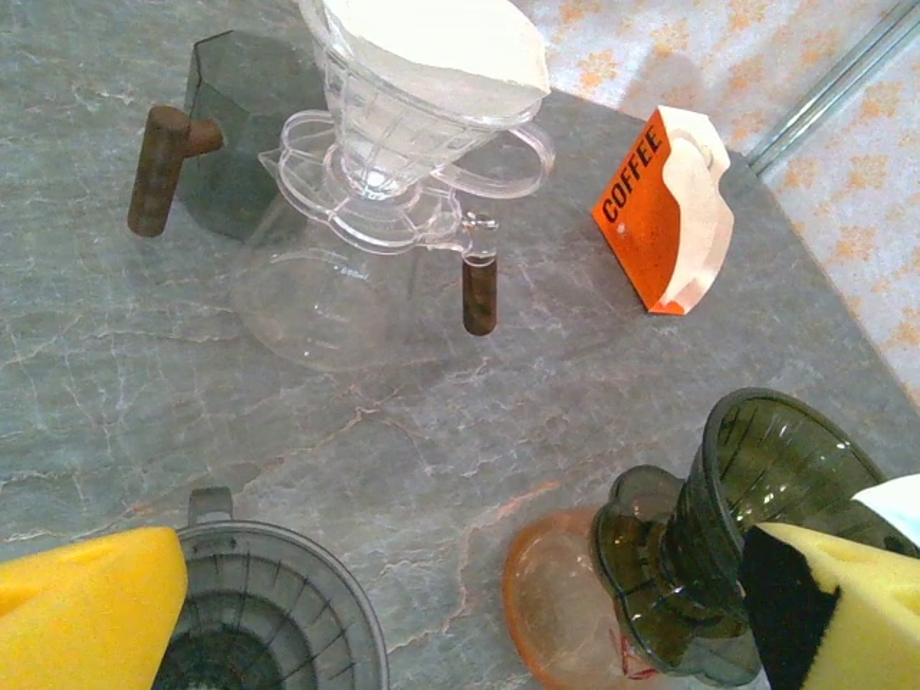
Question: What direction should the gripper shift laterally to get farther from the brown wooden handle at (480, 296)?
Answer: left

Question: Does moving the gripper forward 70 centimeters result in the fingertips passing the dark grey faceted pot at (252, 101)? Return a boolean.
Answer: true

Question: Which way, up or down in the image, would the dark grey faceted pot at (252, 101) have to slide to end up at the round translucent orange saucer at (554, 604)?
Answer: down

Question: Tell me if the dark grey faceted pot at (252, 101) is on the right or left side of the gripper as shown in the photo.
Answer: left

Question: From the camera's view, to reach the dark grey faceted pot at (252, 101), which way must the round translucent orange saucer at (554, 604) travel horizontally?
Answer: left

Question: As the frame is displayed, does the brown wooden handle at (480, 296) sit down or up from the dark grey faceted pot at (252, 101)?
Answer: down

